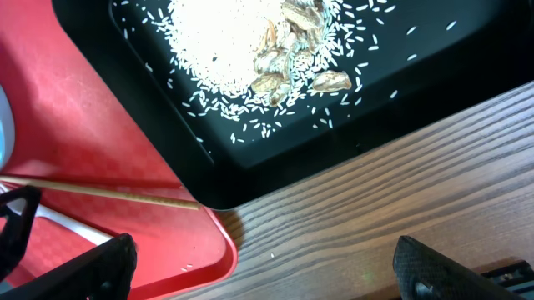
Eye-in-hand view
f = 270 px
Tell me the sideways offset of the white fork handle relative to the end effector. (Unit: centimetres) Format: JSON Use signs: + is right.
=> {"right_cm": -19}
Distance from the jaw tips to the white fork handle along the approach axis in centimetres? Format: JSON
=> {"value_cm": 15}
